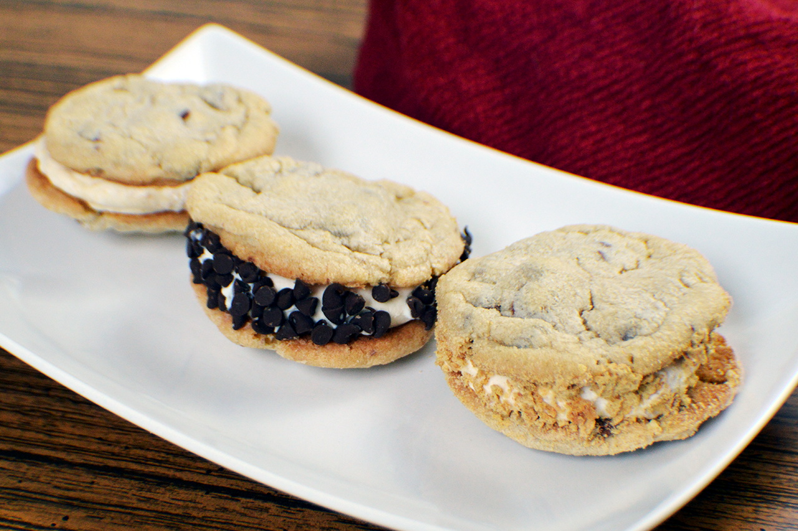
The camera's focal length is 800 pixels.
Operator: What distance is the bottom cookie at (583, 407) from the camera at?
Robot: ~20.2 centimetres
